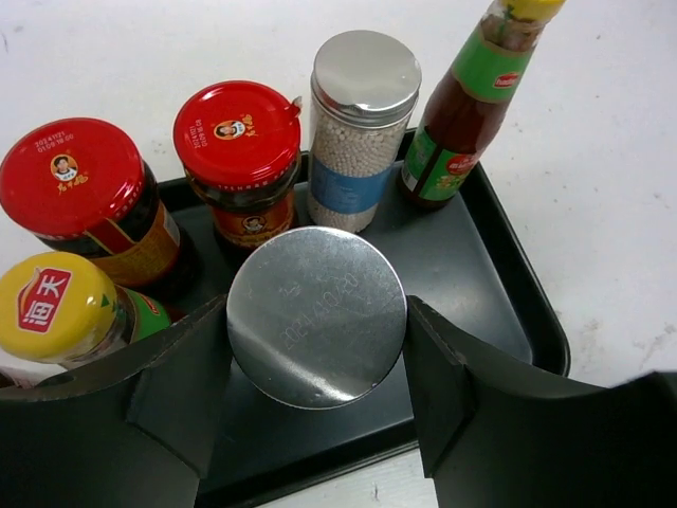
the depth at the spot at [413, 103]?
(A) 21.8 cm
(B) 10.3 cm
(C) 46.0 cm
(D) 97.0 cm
A
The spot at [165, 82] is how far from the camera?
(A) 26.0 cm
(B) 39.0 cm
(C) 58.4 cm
B
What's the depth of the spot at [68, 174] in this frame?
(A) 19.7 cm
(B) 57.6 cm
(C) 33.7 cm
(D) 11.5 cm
A
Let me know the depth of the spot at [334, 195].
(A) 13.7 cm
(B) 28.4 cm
B
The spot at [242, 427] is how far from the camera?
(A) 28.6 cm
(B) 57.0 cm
A
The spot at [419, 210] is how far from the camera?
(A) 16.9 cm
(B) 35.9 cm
B
